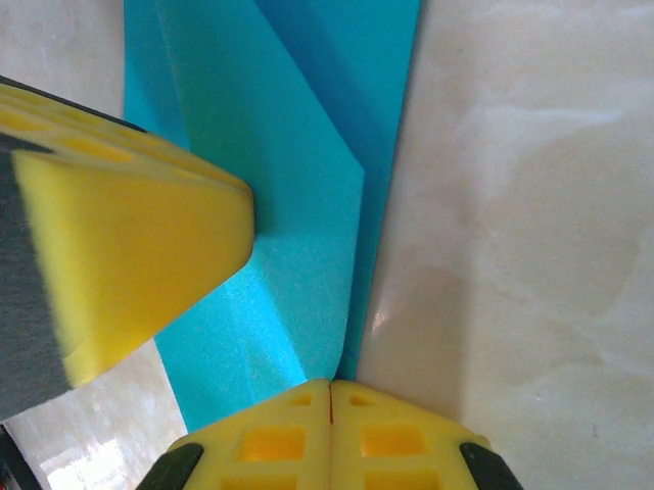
Input: Any idea how far the point at (142, 427) is from the point at (344, 120)? Report lengths in mm. Return JSON.
Output: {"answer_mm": 156}
Input: Check: the point at (492, 163) nearer than 30 millimetres to camera? Return JSON.
Output: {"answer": false}
Input: From this vantage point, how far off is the point at (333, 142)? Report lengths in mm. Return JSON.
Output: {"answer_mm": 77}
Input: What depth would a depth sensor at the camera report for the point at (569, 460)? Report lengths in mm. Return JSON.
Output: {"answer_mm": 65}
